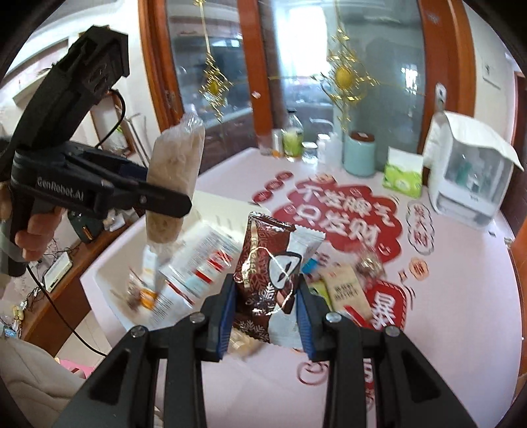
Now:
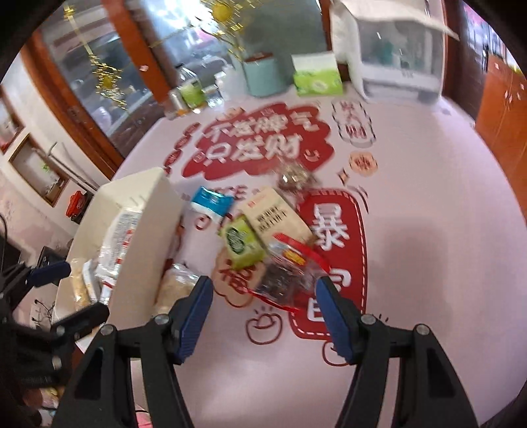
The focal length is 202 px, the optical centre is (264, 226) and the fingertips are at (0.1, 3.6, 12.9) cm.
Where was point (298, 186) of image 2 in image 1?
[372, 274]
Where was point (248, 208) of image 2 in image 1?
[329, 277]
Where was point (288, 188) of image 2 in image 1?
[363, 272]
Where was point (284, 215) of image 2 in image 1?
[356, 293]
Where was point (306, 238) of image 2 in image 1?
[366, 316]
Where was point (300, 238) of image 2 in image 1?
[362, 314]
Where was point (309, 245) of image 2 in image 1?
[367, 321]
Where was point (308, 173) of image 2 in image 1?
[381, 266]
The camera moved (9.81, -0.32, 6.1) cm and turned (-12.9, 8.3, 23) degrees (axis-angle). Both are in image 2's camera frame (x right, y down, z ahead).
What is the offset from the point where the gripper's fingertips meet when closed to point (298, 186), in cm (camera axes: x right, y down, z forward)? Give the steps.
Same point in image 1: (372, 274)
Lens distortion: too large to triangulate
Estimated depth: about 28.3 cm
Right of the camera: about 4.9 cm
Down from the camera: about -5.8 cm
Offset = (right, down, depth) - fingertips = (4.9, -5.8, 28.3) - (0.1, 3.6, 12.9) = (4.8, -9.4, 15.4) cm
Between the fingers? no
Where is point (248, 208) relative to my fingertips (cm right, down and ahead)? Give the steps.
Same point in image 1: (329, 277)
Lens distortion: too large to triangulate
Estimated depth: about 29.4 cm
Right of the camera = (x - centre x) * depth / focal length = (248 - 264) * 29.4 / 202 = -2.3 cm
Down from the camera = (y - centre y) * depth / focal length = (208 - 226) * 29.4 / 202 = -2.6 cm
Offset = (right, down, depth) - fingertips = (-2.3, -2.6, 29.4) - (0.1, 3.6, 12.9) = (-2.4, -6.2, 16.5) cm
Between the fingers? no
